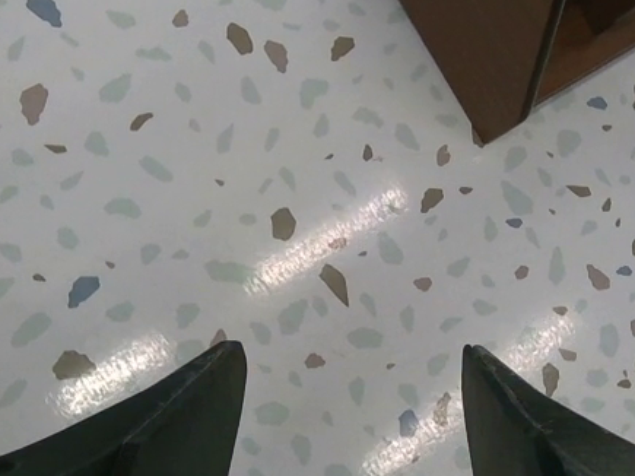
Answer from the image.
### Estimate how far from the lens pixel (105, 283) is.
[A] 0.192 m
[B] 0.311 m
B

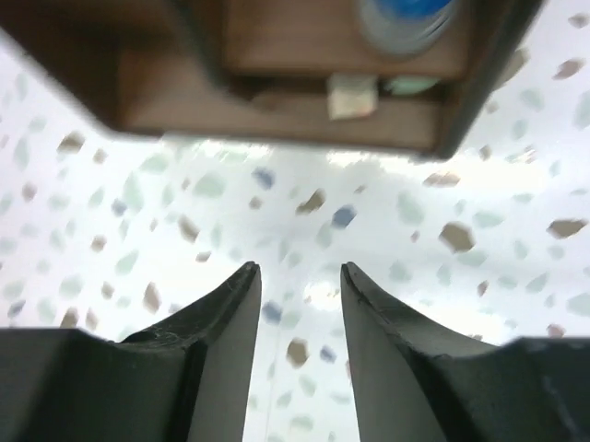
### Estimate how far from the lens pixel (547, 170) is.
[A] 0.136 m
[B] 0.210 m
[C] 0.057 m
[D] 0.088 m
B

